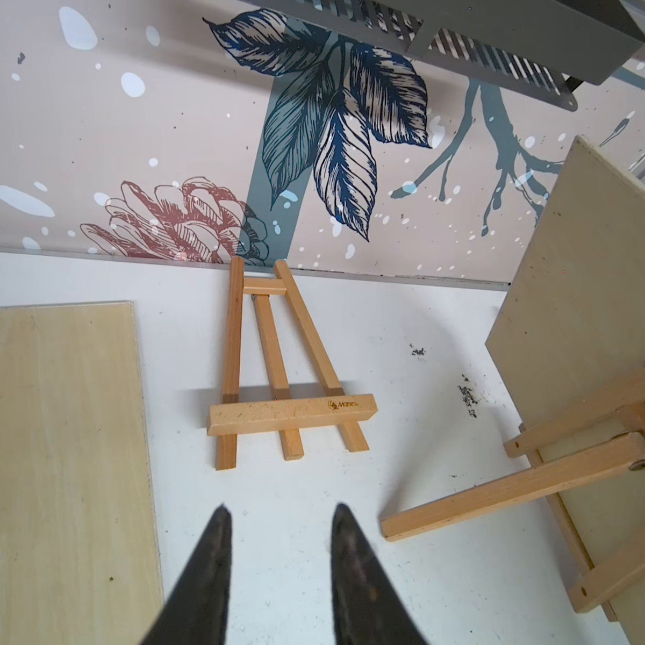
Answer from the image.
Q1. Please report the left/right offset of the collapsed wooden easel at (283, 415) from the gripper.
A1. right: 0.5 cm

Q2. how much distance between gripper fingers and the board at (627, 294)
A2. roughly 31.8 cm

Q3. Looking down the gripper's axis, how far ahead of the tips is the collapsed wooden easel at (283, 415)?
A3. roughly 22.9 cm

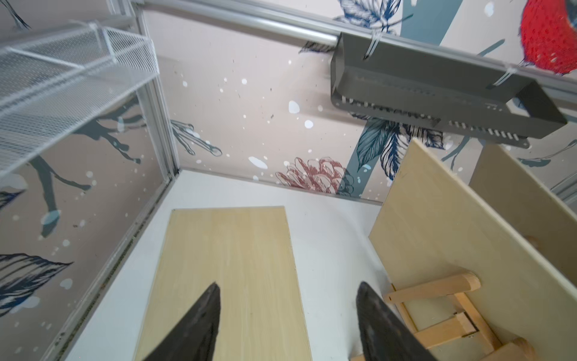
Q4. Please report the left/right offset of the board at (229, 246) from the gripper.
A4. left: 13.9 cm

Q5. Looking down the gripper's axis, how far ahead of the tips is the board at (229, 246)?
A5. roughly 30.4 cm

